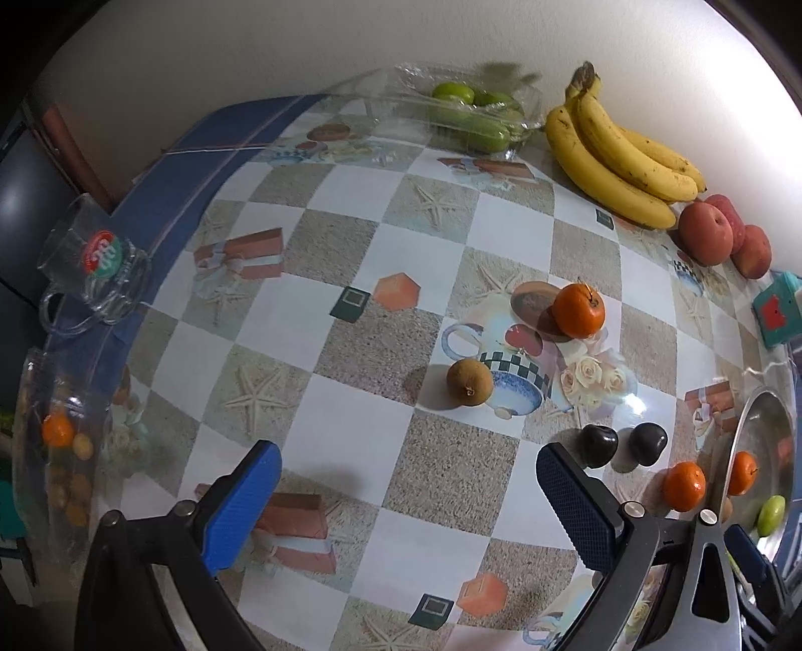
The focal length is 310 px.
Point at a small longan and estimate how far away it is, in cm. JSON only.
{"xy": [469, 381], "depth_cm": 16.0}
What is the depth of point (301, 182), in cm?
24.0
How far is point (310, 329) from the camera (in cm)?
19.6
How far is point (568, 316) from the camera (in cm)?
17.4
